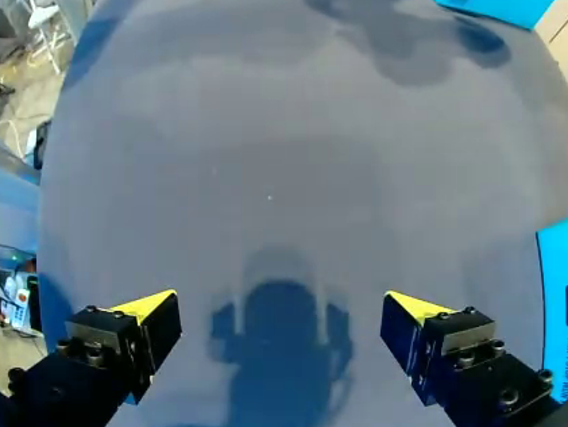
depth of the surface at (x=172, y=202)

274mm

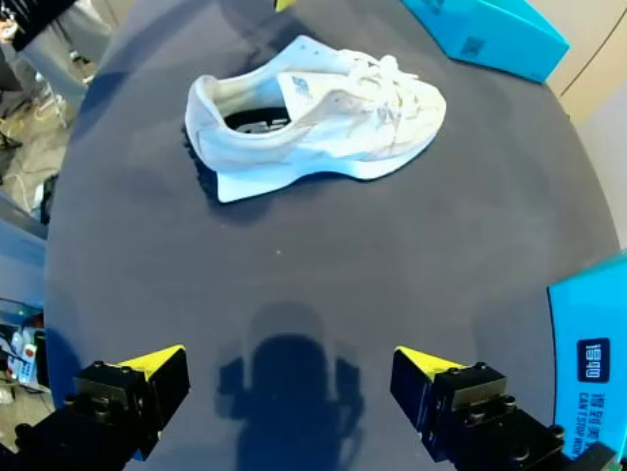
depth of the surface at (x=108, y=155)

296mm

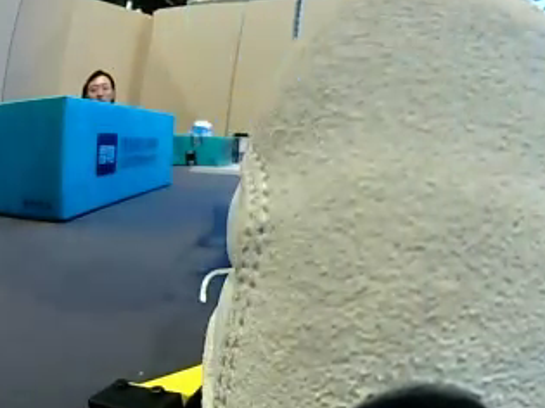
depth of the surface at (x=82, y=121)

397mm

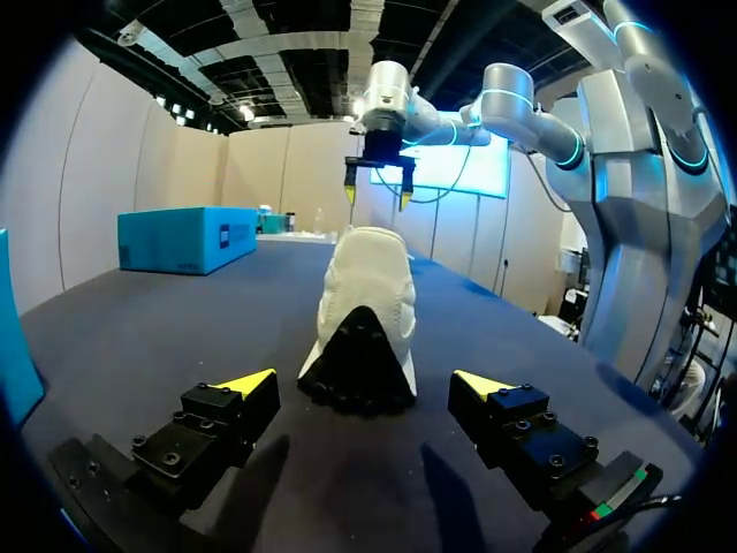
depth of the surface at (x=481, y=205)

2203mm

